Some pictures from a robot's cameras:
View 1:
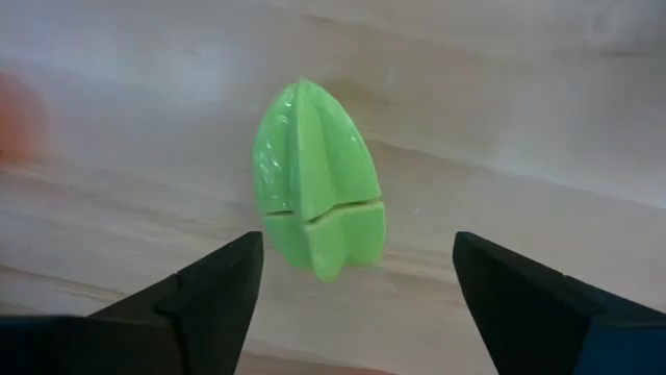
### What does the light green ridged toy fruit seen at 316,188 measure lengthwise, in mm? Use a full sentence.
From one end to the other, the light green ridged toy fruit seen at 316,188 is roughly 69 mm.

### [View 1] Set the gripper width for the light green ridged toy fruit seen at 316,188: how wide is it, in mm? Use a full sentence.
From the image, the width of the light green ridged toy fruit seen at 316,188 is estimated at 46 mm.

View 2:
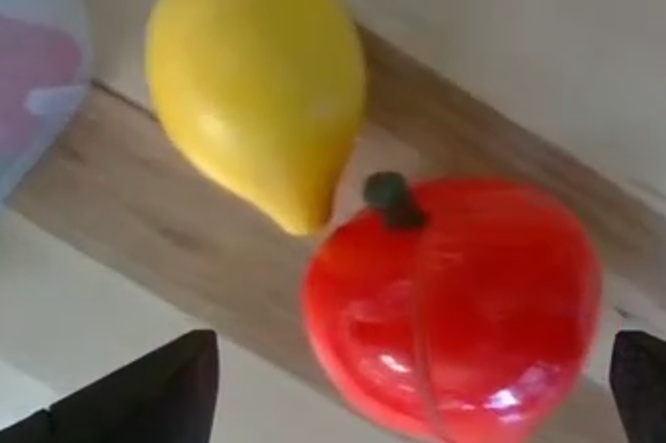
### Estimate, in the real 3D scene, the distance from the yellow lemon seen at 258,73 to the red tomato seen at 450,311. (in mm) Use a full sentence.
A string stretched from the yellow lemon seen at 258,73 to the red tomato seen at 450,311 would measure 55 mm.

